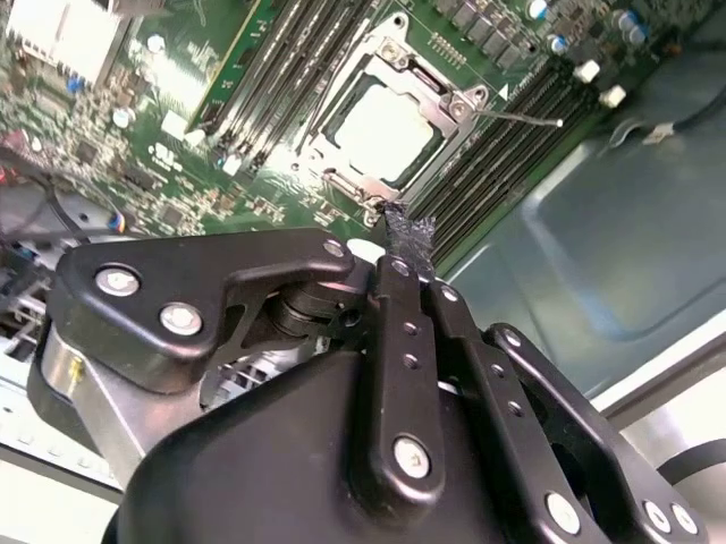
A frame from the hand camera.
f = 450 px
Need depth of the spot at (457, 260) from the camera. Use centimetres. 29.2 centimetres
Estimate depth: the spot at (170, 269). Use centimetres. 8.1 centimetres
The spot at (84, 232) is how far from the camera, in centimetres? 27.2 centimetres
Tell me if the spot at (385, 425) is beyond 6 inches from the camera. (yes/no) No
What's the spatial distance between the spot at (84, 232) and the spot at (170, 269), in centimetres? 23.4 centimetres
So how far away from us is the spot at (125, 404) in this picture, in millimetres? 68 millimetres
